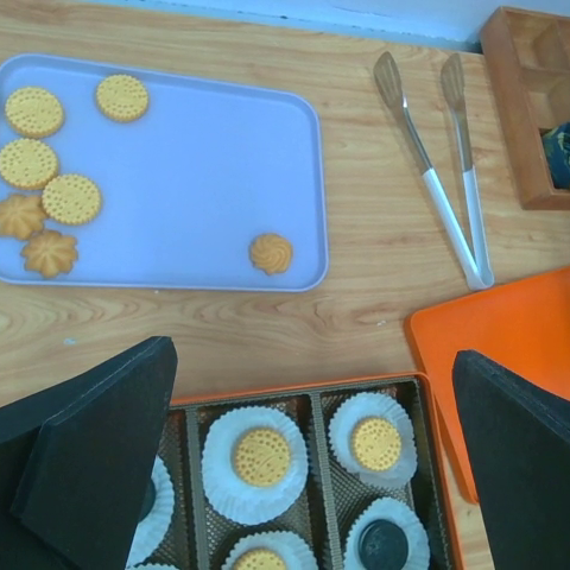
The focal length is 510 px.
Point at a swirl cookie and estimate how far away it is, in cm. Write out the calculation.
Position in the image: (272, 249)
Endpoints: (251, 244), (289, 263)
Size in pixels = sqrt((289 - 251)**2 + (263 - 244)**2) = 42 px
Actual size ~ 4.1 cm
Distance from the camera = focal length * actual size / size in pixels = 510 * 4.1 / 42 = 49.8 cm
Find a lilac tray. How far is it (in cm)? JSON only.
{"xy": [206, 171], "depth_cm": 50.6}
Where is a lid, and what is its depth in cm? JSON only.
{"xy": [555, 323], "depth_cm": 59.7}
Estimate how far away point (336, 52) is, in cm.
60.1
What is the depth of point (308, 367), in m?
0.49
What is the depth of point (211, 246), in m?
0.49
